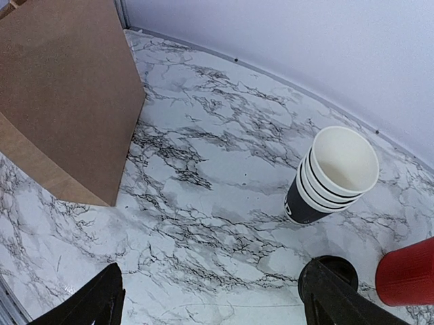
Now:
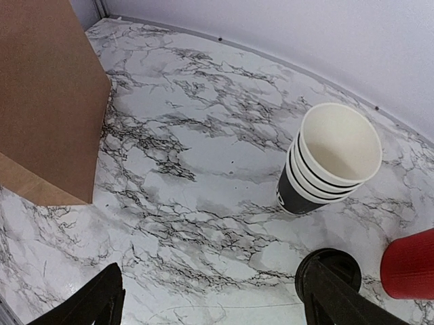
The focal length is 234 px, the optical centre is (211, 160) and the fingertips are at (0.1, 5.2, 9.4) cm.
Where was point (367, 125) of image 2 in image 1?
[368, 146]
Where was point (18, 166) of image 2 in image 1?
[49, 160]
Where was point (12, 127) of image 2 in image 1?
[50, 124]
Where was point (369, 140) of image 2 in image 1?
[368, 158]
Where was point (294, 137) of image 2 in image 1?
[305, 153]
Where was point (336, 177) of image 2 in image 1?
[340, 188]
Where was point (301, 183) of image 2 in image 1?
[309, 193]
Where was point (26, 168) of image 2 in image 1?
[56, 163]
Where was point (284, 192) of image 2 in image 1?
[292, 202]
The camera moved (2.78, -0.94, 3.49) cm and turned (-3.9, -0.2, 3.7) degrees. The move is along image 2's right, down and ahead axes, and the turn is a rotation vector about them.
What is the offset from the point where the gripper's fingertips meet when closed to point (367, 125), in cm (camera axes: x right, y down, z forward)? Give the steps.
Same point in image 1: (368, 146)
Lens distortion: too large to triangulate
Depth ≈ 20.1 cm
Right of the camera ≈ 16.0 cm
Down from the camera ≈ -3.6 cm
From the fingertips = (right, down, depth) - fingertips = (16.0, -3.6, 20.1) - (0.1, 5.2, 9.4) = (15.9, -8.8, 10.7) cm
Between the fingers? no
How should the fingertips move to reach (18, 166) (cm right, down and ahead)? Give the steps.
Same point in image 1: (49, 160)
Lens distortion: too large to triangulate
Depth ≈ 19.7 cm
Right of the camera ≈ -21.2 cm
Down from the camera ≈ 0.6 cm
From the fingertips = (right, down, depth) - fingertips = (-21.2, 0.6, 19.7) - (0.1, 5.2, 9.4) = (-21.3, -4.6, 10.3) cm
Between the fingers? no
